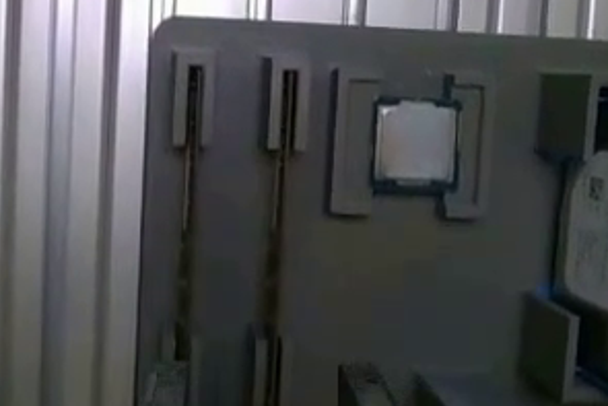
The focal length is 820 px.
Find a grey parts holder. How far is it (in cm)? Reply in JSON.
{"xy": [404, 279], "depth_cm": 33.5}
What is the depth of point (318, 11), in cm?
33.1
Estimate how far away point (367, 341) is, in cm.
33.6
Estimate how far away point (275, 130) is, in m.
0.31
